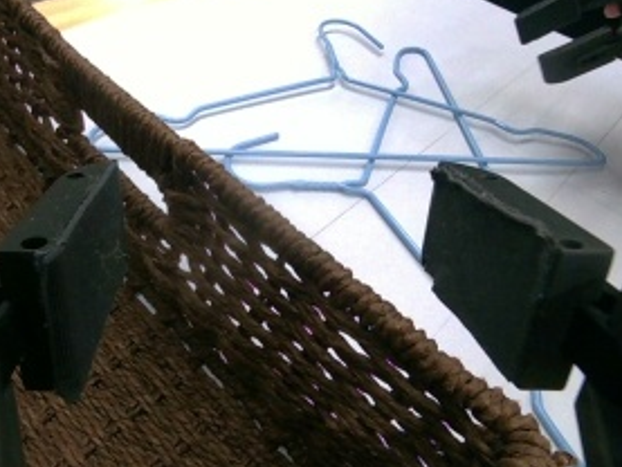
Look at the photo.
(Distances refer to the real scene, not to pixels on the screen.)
The distance separating the spot at pixel (x=317, y=153) and the spot at pixel (x=587, y=284) is roughly 0.289 metres.
The spot at pixel (x=39, y=450) is at a depth of 0.196 metres.
The depth of the spot at pixel (x=587, y=284) is 0.085 metres.
In this photo, of the spot at pixel (x=376, y=277) and the spot at pixel (x=281, y=286), the more distant one is the spot at pixel (x=376, y=277).
